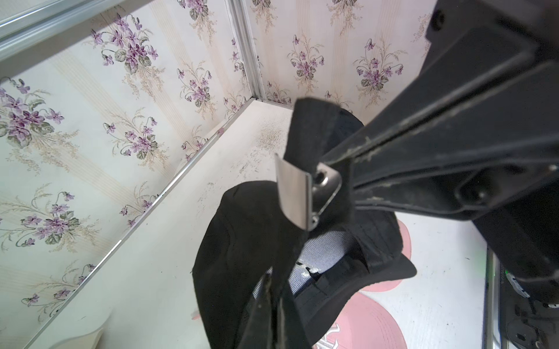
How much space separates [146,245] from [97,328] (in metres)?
0.16

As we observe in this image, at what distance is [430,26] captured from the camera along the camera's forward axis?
8.7cm

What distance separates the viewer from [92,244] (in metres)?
0.48

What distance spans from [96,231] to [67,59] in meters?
0.35

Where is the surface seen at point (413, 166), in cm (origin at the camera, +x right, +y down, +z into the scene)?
(4.3, -0.2, 6.1)

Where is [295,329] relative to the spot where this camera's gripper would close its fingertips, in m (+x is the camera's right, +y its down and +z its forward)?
(0.006, -0.004, -0.033)

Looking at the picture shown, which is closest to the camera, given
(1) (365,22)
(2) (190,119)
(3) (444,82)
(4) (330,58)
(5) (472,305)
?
(3) (444,82)

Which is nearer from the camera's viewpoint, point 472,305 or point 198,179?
point 472,305

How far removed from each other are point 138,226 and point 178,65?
42.1 centimetres

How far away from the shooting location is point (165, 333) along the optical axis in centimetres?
37.3

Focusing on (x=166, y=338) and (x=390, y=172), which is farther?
(x=166, y=338)

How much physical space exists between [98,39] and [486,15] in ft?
1.84

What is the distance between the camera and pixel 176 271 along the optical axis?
436 millimetres

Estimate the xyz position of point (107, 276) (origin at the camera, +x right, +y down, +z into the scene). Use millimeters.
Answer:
(-393, 228, 455)

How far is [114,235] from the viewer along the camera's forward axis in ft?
1.68

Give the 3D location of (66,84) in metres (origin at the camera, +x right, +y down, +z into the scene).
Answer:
(-0.392, -0.155, 0.366)

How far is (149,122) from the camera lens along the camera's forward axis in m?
0.52

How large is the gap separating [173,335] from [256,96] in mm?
740

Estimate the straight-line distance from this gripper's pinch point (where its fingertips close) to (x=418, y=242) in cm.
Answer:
42.2

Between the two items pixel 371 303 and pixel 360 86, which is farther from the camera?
pixel 360 86

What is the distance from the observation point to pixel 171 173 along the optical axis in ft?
2.00

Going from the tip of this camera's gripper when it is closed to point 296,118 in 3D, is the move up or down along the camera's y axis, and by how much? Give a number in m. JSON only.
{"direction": "up", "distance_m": 0.067}

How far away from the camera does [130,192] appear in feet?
1.71

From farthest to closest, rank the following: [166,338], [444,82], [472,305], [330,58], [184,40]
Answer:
[330,58]
[184,40]
[166,338]
[472,305]
[444,82]

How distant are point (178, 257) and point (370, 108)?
2.176 feet

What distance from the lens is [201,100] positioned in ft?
2.05

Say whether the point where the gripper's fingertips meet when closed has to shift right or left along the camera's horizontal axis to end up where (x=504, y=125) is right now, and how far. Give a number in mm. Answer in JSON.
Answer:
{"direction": "right", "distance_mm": 61}
